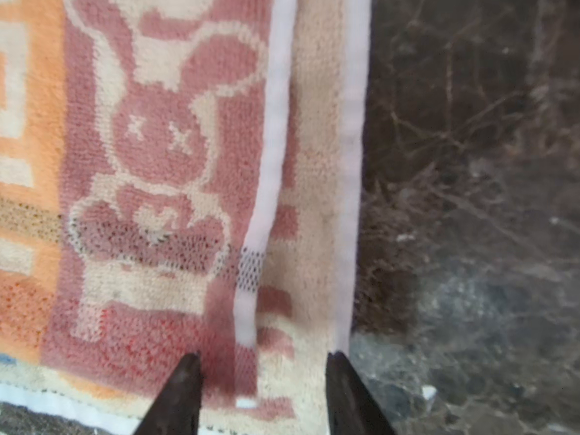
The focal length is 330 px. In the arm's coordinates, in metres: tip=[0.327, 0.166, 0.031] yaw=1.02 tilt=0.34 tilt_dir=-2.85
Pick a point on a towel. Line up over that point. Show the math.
Towel: at (101, 212)
Going straight down, the gripper lands at: (270, 336)
Offset right in the image ≈ -0.054 m
Offset up in the image ≈ 0.038 m
Image right, in the arm's axes = (cos(yaw), sin(yaw)) = (cos(1.02), sin(1.02)) = (0.523, 0.852)
Image up, in the arm's axes = (-sin(yaw), cos(yaw)) = (-0.852, 0.523)
Move = offset right × image right + offset up × image up = -0.054 × (0.523, 0.852) + 0.038 × (-0.852, 0.523) = (-0.061, -0.026) m
New position = tip + move = (0.327, 0.166) + (-0.061, -0.026) = (0.266, 0.140) m
Distance to move = √((-0.061)² + (-0.026)²) = 0.066 m
Lined up before the move (within 0.02 m)? 0.066 ≥ 0.02, so no
